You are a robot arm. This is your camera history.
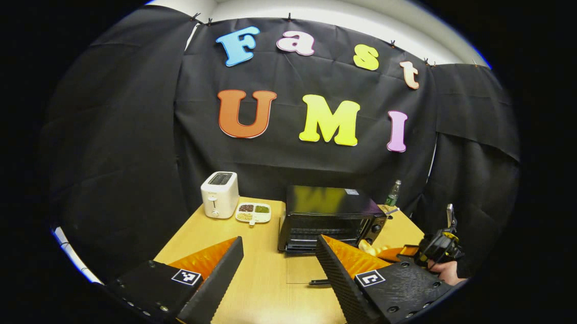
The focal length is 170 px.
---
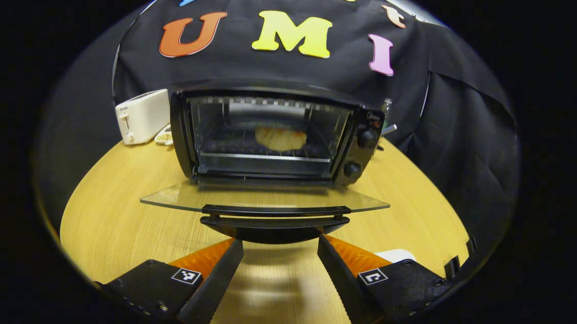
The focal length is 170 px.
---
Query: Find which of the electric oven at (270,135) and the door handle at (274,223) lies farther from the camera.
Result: the electric oven
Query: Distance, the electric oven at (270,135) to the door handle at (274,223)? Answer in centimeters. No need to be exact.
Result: 19 cm
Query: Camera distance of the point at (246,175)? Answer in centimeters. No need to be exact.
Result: 26 cm
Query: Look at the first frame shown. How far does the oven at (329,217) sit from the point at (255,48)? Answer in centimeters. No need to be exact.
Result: 99 cm
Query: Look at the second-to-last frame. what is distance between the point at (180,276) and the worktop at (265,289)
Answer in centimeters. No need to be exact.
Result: 38 cm
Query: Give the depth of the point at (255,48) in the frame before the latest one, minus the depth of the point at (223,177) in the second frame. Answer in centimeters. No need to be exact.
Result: 44 cm
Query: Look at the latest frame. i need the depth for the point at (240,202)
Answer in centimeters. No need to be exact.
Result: 25 cm
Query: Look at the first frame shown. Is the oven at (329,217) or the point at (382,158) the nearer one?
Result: the oven at (329,217)
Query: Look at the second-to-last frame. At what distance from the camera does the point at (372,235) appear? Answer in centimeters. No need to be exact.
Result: 42 cm
